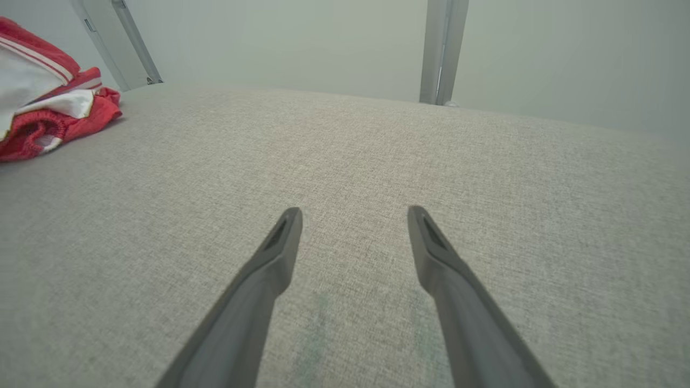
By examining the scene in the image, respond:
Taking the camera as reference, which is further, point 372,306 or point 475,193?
point 475,193

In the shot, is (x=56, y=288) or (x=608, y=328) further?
(x=56, y=288)

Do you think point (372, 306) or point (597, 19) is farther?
point (597, 19)

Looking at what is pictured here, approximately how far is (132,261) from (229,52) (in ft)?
2.261

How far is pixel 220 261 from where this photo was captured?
15.3cm

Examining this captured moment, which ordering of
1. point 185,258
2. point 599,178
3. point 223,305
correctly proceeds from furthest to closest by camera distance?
point 599,178
point 185,258
point 223,305

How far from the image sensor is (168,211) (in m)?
0.187

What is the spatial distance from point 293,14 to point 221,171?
0.496 metres

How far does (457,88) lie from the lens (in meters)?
0.509

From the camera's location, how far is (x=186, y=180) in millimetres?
213

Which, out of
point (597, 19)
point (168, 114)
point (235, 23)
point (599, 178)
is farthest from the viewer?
point (235, 23)

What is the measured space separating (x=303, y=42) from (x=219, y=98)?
0.321 m

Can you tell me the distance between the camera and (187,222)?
0.584 feet

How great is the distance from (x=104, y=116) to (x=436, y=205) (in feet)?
1.279

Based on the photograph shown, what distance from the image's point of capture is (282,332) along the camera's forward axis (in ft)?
0.404

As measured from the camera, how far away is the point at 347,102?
1.000 ft

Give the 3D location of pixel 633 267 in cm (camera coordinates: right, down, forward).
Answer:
(14.9, 3.8, 13.0)

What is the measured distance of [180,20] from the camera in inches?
27.25

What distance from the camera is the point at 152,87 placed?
1.478ft

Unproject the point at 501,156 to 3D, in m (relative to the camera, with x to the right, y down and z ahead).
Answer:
(0.123, -0.028, 0.207)

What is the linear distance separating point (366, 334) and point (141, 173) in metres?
0.229

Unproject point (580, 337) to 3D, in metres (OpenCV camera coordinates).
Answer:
(0.102, 0.062, 0.110)
